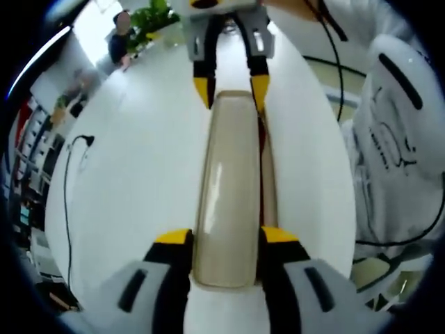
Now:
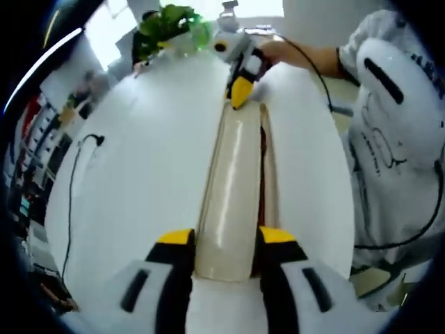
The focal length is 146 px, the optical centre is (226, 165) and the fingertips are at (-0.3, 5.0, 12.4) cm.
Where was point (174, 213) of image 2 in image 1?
[168, 214]
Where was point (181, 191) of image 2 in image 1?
[172, 191]
